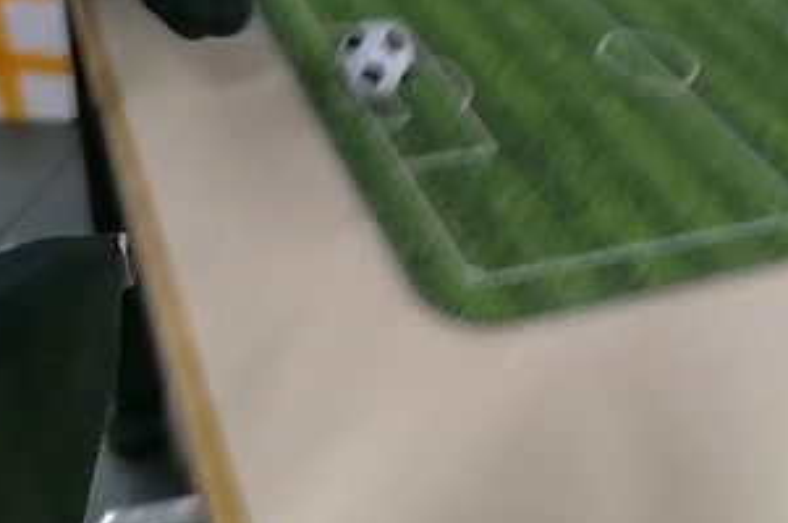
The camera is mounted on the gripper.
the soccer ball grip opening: 2.3 centimeters.
